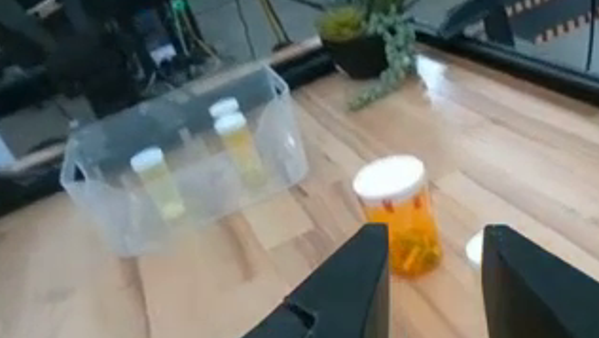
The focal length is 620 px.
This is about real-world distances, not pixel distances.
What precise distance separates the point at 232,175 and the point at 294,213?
6.5 centimetres

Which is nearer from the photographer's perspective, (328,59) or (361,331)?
(361,331)

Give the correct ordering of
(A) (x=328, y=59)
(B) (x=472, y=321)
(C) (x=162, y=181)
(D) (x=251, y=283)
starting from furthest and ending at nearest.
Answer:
(A) (x=328, y=59) > (C) (x=162, y=181) > (D) (x=251, y=283) > (B) (x=472, y=321)

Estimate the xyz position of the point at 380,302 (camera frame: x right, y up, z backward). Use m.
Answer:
(0.011, -0.018, -0.082)

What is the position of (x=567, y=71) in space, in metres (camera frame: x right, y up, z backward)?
(0.248, 0.090, -0.536)

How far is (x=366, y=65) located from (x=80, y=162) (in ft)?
1.040

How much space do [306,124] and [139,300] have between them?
0.876 ft

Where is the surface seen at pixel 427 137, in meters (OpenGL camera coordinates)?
(0.118, 0.029, -0.550)

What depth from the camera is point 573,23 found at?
2.752 m

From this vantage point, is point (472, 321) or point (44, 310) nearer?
point (472, 321)

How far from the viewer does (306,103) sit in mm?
726

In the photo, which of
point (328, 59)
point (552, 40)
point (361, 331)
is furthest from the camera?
point (552, 40)

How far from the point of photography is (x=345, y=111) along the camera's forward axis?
0.664m

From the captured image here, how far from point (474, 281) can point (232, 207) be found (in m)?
0.248

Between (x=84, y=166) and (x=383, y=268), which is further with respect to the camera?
(x=84, y=166)

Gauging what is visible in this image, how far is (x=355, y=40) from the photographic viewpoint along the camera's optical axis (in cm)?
68.7

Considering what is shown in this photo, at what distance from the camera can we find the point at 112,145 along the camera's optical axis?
2.052 feet

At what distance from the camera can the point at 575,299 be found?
2.84 inches

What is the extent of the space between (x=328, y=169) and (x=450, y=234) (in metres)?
0.170

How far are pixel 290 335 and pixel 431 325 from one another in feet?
1.000

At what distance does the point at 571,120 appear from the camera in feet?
1.606

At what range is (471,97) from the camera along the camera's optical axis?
59.0 centimetres

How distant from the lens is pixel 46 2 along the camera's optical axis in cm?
50.0
